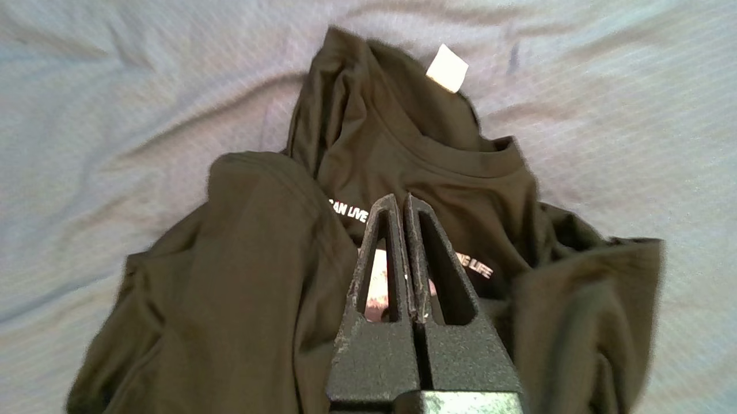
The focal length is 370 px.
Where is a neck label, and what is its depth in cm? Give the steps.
Location: (447, 67)
Endpoints: (434, 59), (463, 79)
Apparent span = √((463 − 434)² + (79 − 59)²) = 35 px
Actual span ≈ 2.9 cm
Depth = focal length × actual span / apparent span = 370 × 2.9 / 35 = 30.7 cm
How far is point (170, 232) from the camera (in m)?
0.29
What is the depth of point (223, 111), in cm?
29.5
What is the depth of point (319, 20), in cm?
29.6
